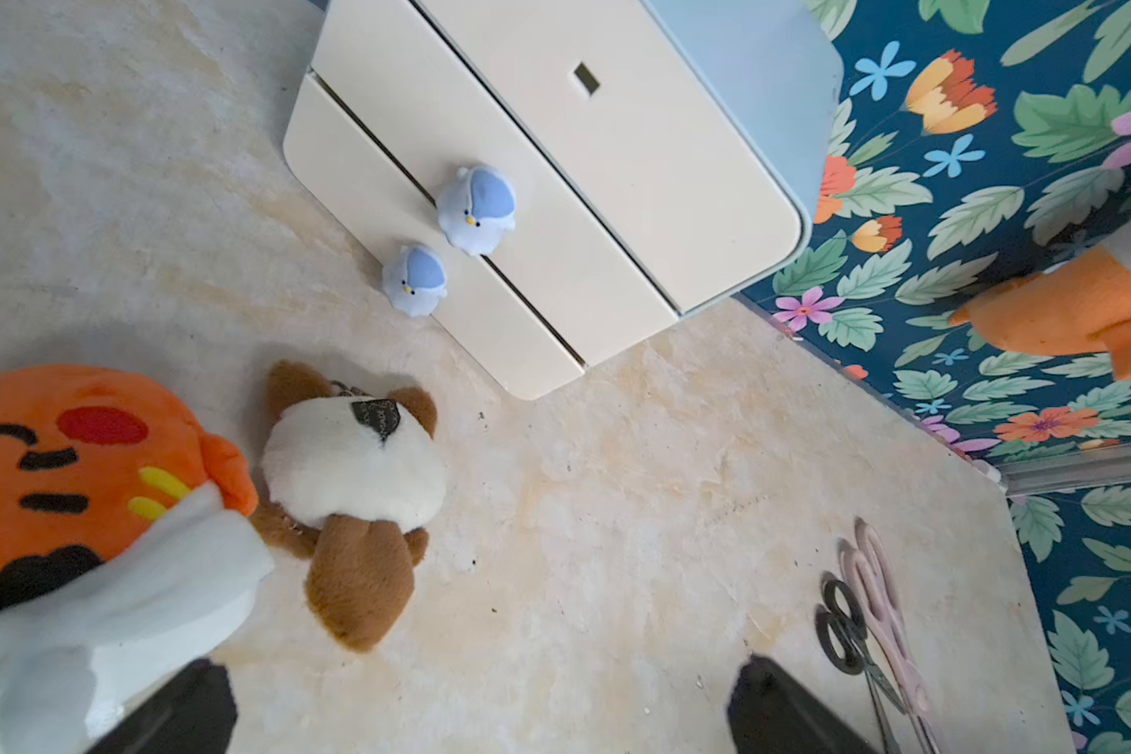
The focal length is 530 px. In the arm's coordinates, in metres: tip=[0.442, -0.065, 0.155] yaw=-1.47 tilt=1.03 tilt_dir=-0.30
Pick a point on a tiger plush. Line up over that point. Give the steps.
Tiger plush: pixel (20, 496)
Where the gripper would land: (294, 666)
Offset right in the image ≈ -0.087 m
Offset up in the image ≈ 0.038 m
Image right, in the arm's axes = (cos(yaw), sin(yaw)) = (cos(-1.47), sin(-1.47)) = (0.101, -0.995)
Image up, in the arm's axes = (-sin(yaw), cos(yaw)) = (0.995, 0.101)
Move = offset right × image right + offset up × image up = -0.087 × (0.101, -0.995) + 0.038 × (0.995, 0.101) = (0.029, 0.090) m
Target = tip + move = (0.442, -0.065) + (0.029, 0.090) = (0.471, 0.025) m
Length of the move = √(0.029² + 0.090²) = 0.095 m
Lined up before the move (within 0.02 m)? 0.095 ≥ 0.02, so no
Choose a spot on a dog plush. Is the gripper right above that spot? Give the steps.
Dog plush: pixel (357, 474)
Where the gripper would land: (294, 666)
Offset right in the image ≈ 0.003 m
Offset up in the image ≈ 0.061 m
Image right, in the arm's axes = (cos(yaw), sin(yaw)) = (cos(-1.47), sin(-1.47)) = (0.101, -0.995)
Image up, in the arm's axes = (-sin(yaw), cos(yaw)) = (0.995, 0.101)
Move = offset right × image right + offset up × image up = 0.003 × (0.101, -0.995) + 0.061 × (0.995, 0.101) = (0.061, 0.003) m
Target = tip + move = (0.442, -0.065) + (0.061, 0.003) = (0.503, -0.062) m
Length of the move = √(0.061² + 0.003²) = 0.061 m
Lined up (within 0.02 m)? 0.061 ≥ 0.02, so no
